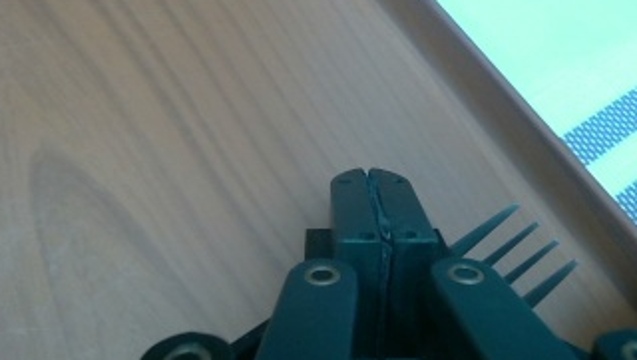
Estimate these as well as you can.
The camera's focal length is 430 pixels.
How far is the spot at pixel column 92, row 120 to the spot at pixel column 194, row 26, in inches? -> 1.7 in.
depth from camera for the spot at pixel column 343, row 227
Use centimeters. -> 7.8 cm.
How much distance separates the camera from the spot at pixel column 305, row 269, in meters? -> 0.072 m.
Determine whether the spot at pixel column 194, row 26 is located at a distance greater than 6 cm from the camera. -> Yes.
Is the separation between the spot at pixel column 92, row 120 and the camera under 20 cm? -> Yes.
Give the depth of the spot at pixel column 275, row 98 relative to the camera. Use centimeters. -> 12.9 cm.
